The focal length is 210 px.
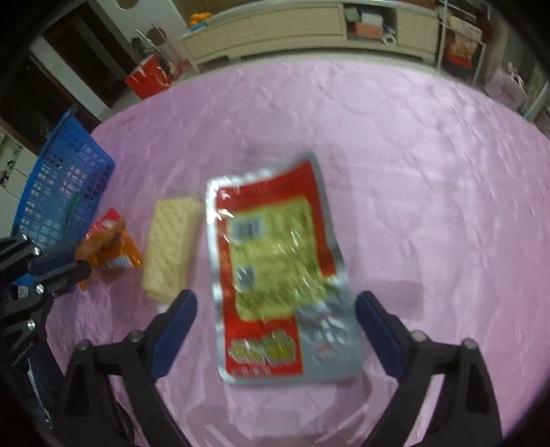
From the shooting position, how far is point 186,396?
0.11m

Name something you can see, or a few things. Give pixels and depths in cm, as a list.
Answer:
- flat red-and-silver snack pouch [272,275]: 12.2 cm

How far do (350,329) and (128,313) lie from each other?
187 millimetres

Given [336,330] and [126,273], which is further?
[126,273]

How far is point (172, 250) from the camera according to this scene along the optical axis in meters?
0.14

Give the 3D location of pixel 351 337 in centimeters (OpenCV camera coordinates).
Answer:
(4.1, 5.7, 10.1)

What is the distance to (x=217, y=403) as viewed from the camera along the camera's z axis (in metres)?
0.11

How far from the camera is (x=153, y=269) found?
14.2cm

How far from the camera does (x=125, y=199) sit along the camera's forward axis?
0.21 metres

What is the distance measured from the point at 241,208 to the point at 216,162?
0.221ft

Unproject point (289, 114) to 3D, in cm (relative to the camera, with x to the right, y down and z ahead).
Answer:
(1.3, -11.2, 17.7)

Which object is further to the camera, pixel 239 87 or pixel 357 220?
pixel 239 87

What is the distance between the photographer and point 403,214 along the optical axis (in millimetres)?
121

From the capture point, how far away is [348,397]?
9.2 centimetres

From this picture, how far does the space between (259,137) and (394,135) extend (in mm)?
119

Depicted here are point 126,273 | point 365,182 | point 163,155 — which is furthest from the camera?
point 163,155

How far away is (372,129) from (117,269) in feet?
0.92

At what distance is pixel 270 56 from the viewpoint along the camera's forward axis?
102.6 cm
